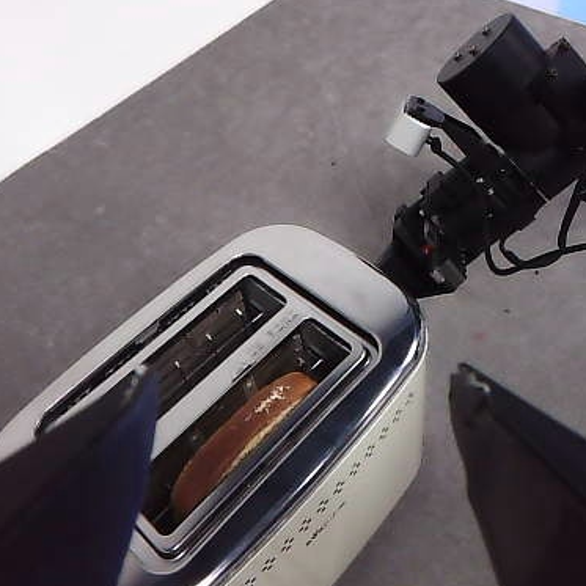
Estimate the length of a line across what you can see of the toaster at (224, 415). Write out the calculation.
Actual span ≈ 21.2 cm
Edges: (137, 312), (348, 562)
Span in pixels = √((348 - 137)² + (562 - 312)²) = 327 px
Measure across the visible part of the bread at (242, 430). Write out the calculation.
Actual span ≈ 9.7 cm
Edges: (171, 502), (300, 374)
Span in pixels = √((300 - 171)² + (502 - 374)²) = 182 px
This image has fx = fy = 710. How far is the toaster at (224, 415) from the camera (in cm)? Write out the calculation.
Depth = focal length × actual span / span in pixels = 710 × 21.2 / 327 = 46.0 cm
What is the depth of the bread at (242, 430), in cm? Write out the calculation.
Depth = focal length × actual span / span in pixels = 710 × 9.7 / 182 = 37.8 cm
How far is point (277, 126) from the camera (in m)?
0.82
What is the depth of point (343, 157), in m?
0.78
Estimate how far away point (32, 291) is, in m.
0.70
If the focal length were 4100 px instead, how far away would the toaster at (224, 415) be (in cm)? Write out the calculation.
Depth = focal length × actual span / span in pixels = 4100 × 21.2 / 327 = 265.8 cm
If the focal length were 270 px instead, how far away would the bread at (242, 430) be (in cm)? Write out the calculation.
Depth = focal length × actual span / span in pixels = 270 × 9.7 / 182 = 14.4 cm
